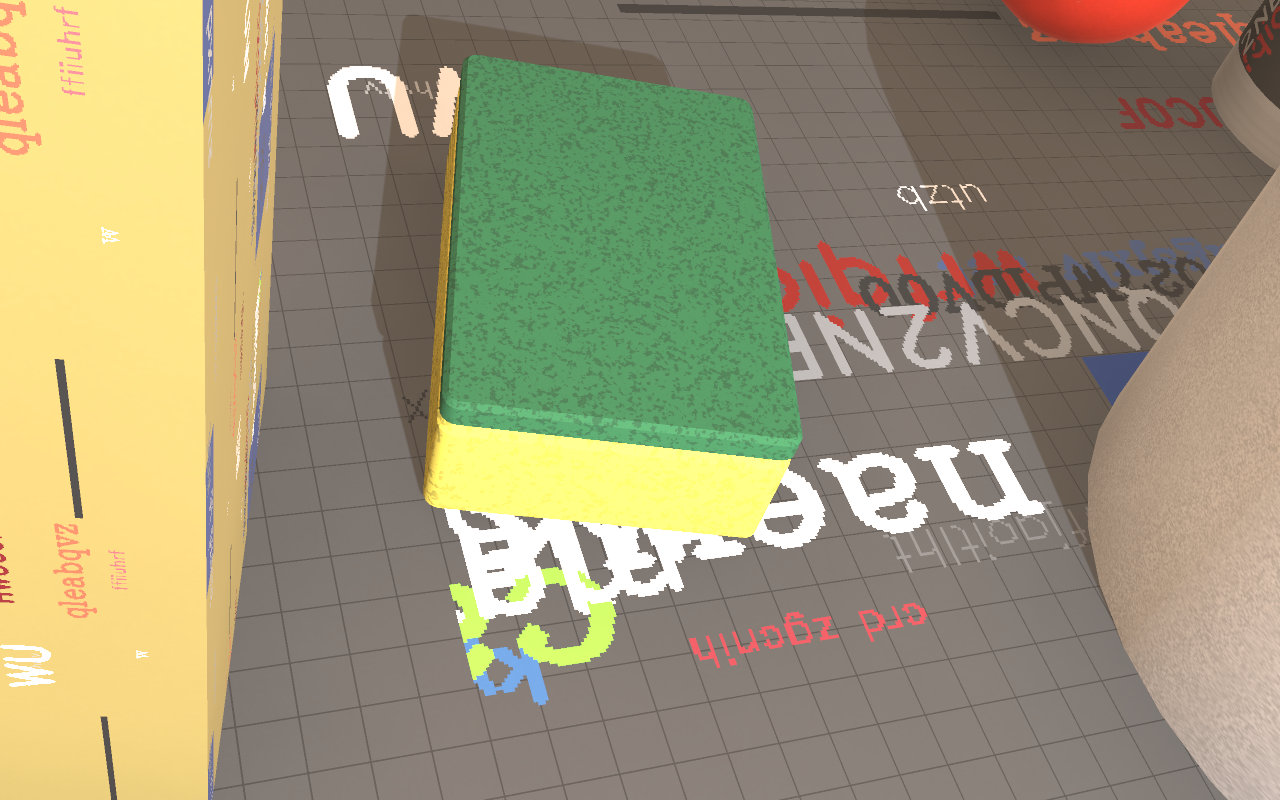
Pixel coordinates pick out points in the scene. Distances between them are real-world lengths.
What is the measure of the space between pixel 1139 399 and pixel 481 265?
13.6 cm

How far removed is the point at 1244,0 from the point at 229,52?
1.380 ft

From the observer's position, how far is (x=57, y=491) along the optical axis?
0.140m

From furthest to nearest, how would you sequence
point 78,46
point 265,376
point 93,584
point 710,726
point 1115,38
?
point 1115,38, point 265,376, point 710,726, point 93,584, point 78,46

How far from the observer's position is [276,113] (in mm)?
211

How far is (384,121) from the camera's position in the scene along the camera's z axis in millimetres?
318

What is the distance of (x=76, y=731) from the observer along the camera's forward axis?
0.584ft

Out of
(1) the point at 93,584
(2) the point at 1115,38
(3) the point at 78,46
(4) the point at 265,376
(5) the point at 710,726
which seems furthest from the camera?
(2) the point at 1115,38

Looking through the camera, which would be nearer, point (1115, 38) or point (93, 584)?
point (93, 584)

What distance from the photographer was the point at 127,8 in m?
0.098

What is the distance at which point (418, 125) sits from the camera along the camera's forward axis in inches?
12.60

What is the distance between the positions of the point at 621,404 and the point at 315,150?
113 mm

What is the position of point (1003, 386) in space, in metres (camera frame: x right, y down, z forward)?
(0.081, -0.003, 0.309)

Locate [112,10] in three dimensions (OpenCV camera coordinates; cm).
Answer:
(-3.7, -2.8, 9.8)

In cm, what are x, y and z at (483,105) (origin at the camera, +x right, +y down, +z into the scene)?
(-3.2, -6.0, 28.1)

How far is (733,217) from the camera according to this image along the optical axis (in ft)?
0.905

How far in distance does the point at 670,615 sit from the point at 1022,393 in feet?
0.352

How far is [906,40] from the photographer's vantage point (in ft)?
1.287

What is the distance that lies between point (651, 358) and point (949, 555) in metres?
0.075

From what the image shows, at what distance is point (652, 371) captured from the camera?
24.4 centimetres

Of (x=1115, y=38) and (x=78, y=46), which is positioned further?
(x=1115, y=38)

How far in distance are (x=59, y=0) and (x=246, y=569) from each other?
0.152 m
